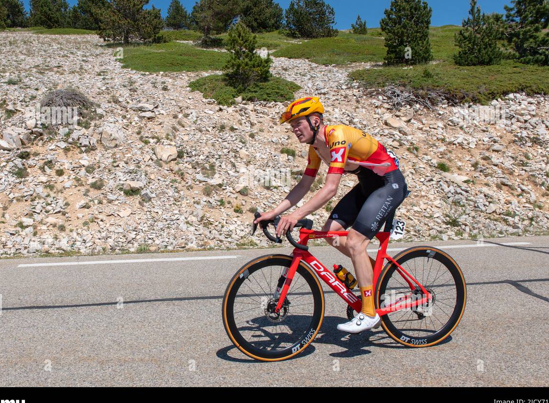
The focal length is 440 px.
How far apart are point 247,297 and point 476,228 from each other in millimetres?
9293

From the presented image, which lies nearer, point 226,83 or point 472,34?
point 226,83

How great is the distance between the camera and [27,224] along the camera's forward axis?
10124 millimetres

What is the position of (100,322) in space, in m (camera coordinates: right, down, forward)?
(-1.86, 1.29, 4.67)

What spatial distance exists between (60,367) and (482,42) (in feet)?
83.2

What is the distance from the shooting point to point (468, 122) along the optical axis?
660 inches

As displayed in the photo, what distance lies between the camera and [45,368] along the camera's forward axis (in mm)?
3564

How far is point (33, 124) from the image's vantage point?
13218mm

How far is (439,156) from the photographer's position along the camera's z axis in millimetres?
14836

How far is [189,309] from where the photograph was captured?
5098 mm

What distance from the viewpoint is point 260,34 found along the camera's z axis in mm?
50757

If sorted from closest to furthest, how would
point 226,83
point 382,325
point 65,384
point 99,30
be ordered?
point 65,384
point 382,325
point 226,83
point 99,30

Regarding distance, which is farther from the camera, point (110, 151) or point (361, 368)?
point (110, 151)

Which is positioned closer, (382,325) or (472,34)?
(382,325)

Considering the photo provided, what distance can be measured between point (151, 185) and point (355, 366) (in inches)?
367

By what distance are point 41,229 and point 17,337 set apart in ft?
21.2

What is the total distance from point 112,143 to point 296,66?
14532 mm

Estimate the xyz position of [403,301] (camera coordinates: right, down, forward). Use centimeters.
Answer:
(118, 92, 407)

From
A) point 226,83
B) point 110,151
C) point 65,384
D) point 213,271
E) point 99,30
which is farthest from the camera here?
point 99,30

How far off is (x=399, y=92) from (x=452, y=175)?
565 centimetres

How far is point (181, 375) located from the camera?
11.3 ft

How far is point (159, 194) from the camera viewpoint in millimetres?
11528
